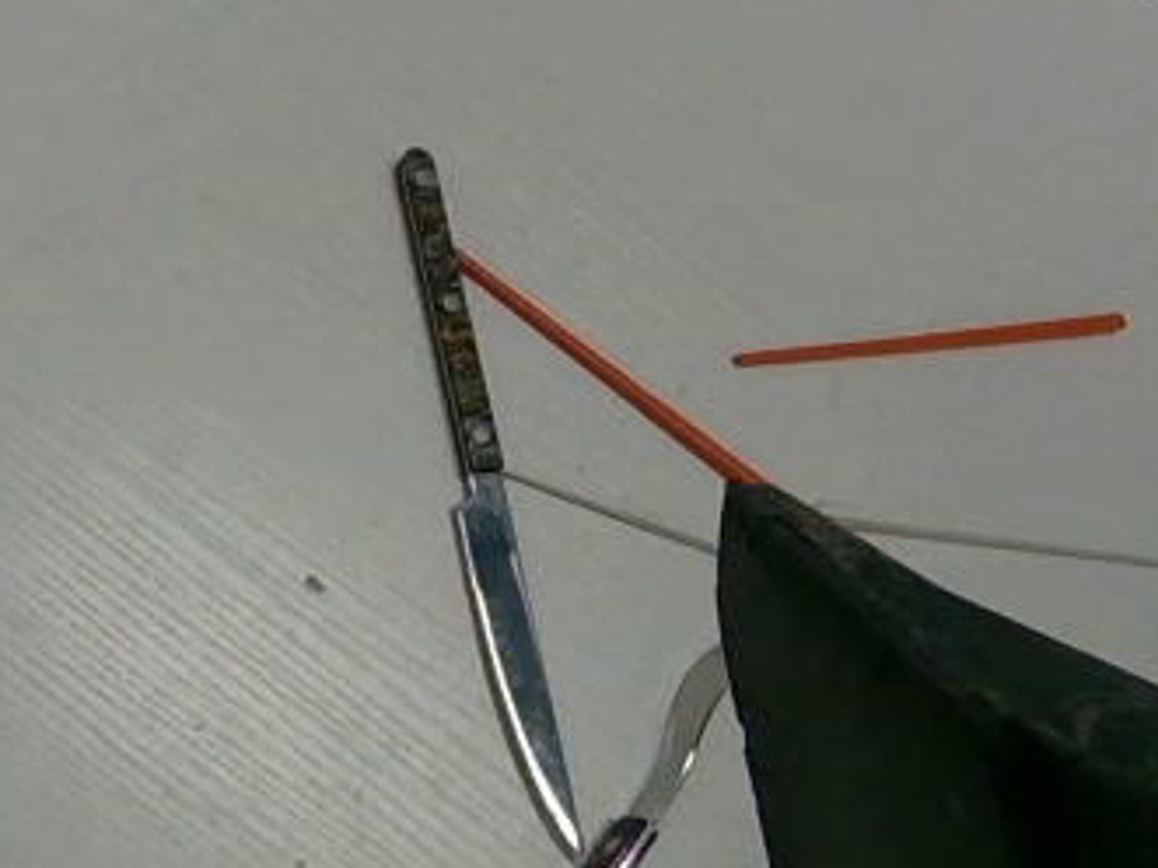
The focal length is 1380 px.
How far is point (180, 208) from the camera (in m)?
0.45
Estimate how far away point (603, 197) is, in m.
0.50
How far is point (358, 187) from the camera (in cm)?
46.9
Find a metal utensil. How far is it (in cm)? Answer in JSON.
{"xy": [610, 859], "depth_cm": 40.9}
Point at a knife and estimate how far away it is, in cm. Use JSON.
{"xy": [481, 519], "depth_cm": 43.7}
